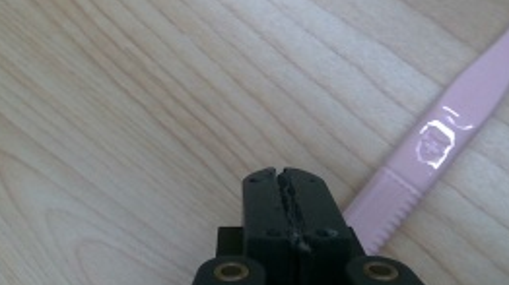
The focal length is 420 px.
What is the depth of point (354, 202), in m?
0.109
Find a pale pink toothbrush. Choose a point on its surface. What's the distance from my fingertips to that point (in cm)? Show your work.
Where the fingertips would meet: at (279, 206), depth ~ 11.2 cm
Pale pink toothbrush: at (422, 158), depth ~ 10.5 cm
Forward = object depth - fingertip depth = 10.5 - 11.2 = -0.7 cm
Right of the fingertips ~ 3.5 cm
Down from the fingertips ~ -1.3 cm
Straight-line distance = sqrt(forward**2 + right**2 + down**2) = sqrt((-0.7)**2 + 3.5**2 + (-1.3)**2) = 3.8 cm
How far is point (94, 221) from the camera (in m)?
0.130
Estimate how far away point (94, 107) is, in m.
0.131
